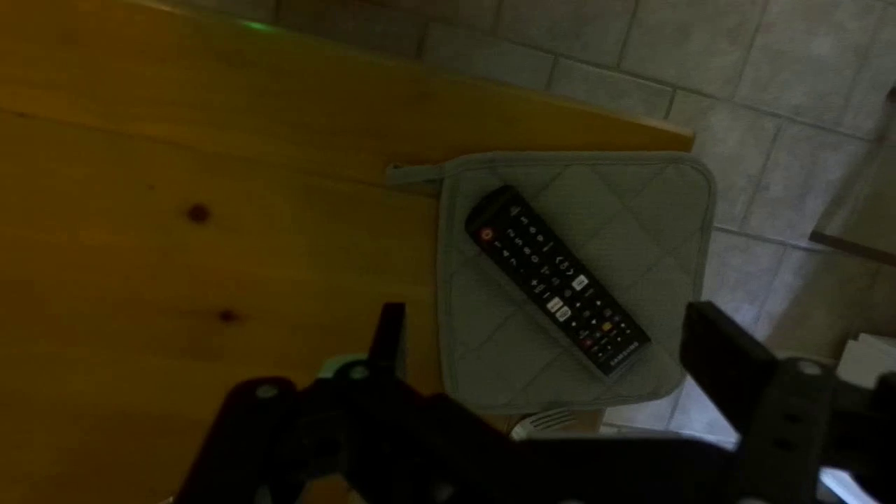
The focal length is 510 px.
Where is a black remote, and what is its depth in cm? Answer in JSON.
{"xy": [561, 286], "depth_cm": 37.1}
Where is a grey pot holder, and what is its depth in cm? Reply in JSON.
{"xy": [645, 210], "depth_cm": 39.2}
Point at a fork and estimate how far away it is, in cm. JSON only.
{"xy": [546, 421], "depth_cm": 43.4}
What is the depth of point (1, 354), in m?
0.365
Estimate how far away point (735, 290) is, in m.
1.513
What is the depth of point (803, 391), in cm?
10.4
